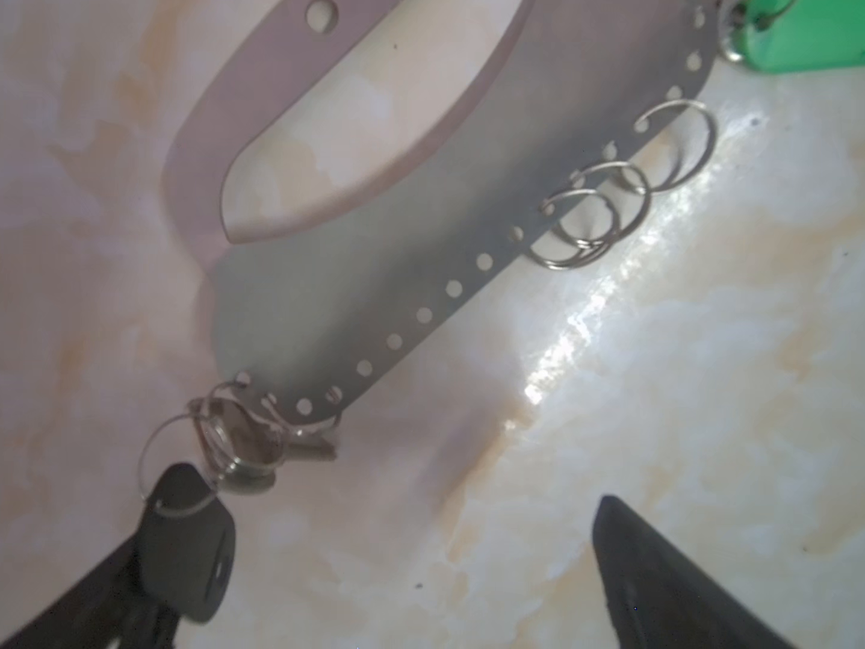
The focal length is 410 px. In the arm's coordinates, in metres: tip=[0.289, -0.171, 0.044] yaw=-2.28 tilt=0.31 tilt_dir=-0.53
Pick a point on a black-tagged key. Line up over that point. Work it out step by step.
Black-tagged key: pixel (185, 549)
Spot straight below the gripper: (394, 438)
Offset right in the image ≈ -0.044 m
Offset up in the image ≈ -0.001 m
Image right, in the arm's axes = (cos(yaw), sin(yaw)) = (cos(-2.28), sin(-2.28)) = (-0.651, -0.759)
Image up, in the arm's axes = (-sin(yaw), cos(yaw)) = (0.759, -0.651)
Move = offset right × image right + offset up × image up = -0.044 × (-0.651, -0.759) + (-0.001) × (0.759, -0.651) = (0.028, 0.034) m
Target = tip + move = (0.289, -0.171) + (0.028, 0.034) = (0.317, -0.137) m
Distance to move = √(0.028² + 0.034²) = 0.044 m
Lined up already (within 0.02 m)? 0.044 ≥ 0.02, so no
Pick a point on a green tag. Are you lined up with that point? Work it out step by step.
Green tag: pixel (863, 15)
Spot straight below the gripper: (394, 438)
Offset right in the image ≈ 0.113 m
Offset up in the image ≈ 0.110 m
Image right, in the arm's axes = (cos(yaw), sin(yaw)) = (cos(-2.28), sin(-2.28)) = (-0.651, -0.759)
Image up, in the arm's axes = (-sin(yaw), cos(yaw)) = (0.759, -0.651)
Move = offset right × image right + offset up × image up = 0.113 × (-0.651, -0.759) + 0.110 × (0.759, -0.651) = (0.010, -0.157) m
Target = tip + move = (0.289, -0.171) + (0.010, -0.157) = (0.299, -0.328) m
Distance to move = √(0.010² + (-0.157)²) = 0.157 m
Lined up (within 0.02 m)? 0.157 ≥ 0.02, so no
